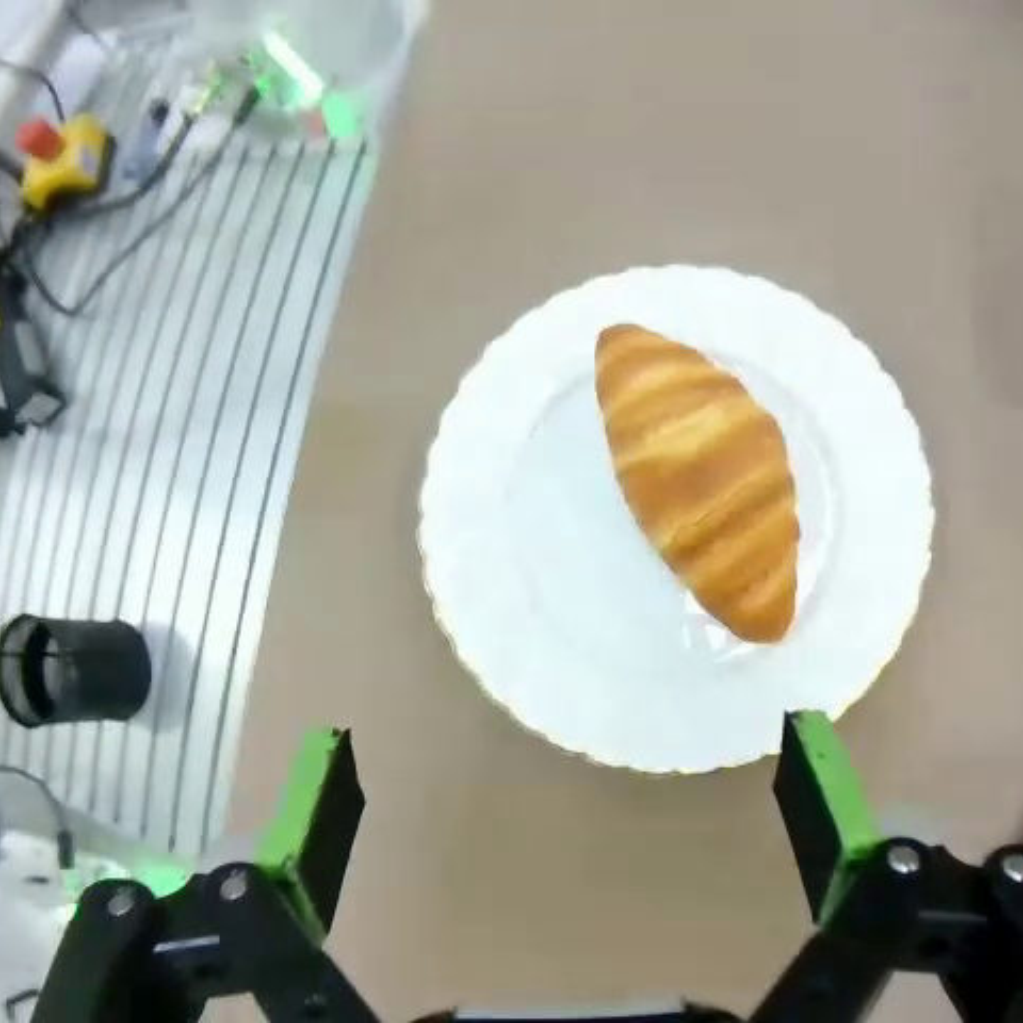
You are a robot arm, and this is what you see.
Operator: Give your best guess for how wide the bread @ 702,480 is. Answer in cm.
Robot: Maybe 6.8 cm.
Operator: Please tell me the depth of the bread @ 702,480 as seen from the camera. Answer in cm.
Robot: 28.5 cm, roughly.
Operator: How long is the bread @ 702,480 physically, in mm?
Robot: Roughly 126 mm at its longest.
